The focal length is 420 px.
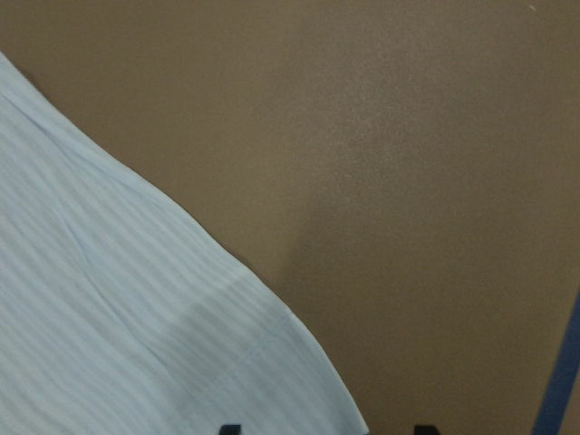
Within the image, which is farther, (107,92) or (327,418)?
(107,92)

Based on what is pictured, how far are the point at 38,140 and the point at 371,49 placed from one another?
0.504ft

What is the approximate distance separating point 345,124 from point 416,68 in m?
0.045

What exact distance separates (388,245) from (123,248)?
0.110 metres

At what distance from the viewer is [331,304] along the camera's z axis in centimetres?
17.2

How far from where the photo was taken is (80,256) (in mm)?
169

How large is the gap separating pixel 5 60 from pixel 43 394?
143mm

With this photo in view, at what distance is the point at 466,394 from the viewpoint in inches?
6.58

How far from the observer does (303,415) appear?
0.161 metres

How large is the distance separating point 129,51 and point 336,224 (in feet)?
0.402

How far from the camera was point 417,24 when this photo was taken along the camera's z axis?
0.202 meters

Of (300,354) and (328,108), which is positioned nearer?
(300,354)

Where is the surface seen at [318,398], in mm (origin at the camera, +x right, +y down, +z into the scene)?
(11, 71, 163)

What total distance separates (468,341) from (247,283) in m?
0.094

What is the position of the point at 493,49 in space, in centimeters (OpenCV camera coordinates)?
(9.7, -8.0, 20.1)

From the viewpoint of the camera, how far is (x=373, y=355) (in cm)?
16.8

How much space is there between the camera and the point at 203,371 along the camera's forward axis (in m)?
0.163

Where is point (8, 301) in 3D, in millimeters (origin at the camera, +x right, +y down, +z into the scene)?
(-111, 33, 164)

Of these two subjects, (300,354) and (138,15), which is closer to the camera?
(300,354)

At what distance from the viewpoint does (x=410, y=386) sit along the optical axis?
0.167m

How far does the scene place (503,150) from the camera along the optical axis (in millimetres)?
191
